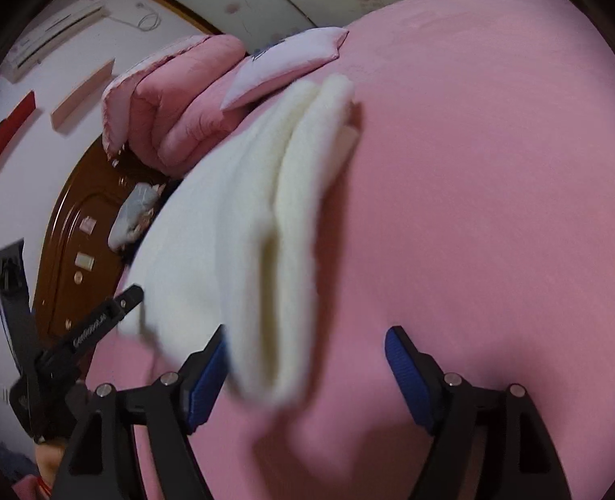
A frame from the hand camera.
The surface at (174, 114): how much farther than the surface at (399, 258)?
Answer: 24.5 in
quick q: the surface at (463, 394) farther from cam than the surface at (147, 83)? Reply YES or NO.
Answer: NO
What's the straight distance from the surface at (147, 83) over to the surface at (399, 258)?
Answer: 39.5 in
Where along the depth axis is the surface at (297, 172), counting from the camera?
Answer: 5.7 in
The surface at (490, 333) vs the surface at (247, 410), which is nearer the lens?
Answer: The surface at (490, 333)
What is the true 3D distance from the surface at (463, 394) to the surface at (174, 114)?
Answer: 41.1 in
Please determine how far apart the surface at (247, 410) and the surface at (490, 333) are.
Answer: 5.5 in
